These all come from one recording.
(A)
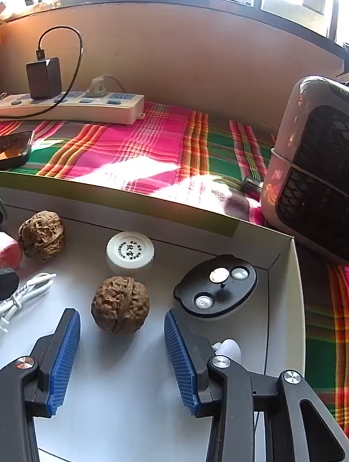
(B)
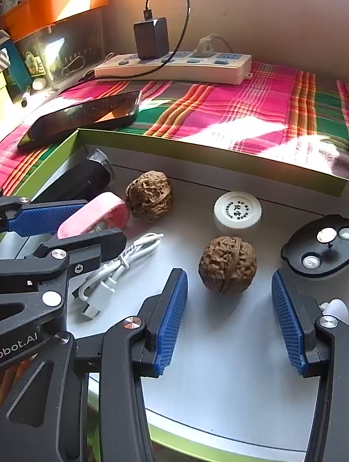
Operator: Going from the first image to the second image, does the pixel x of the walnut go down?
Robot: no
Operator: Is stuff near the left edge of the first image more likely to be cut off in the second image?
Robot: no
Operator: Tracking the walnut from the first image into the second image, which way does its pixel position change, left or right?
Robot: right
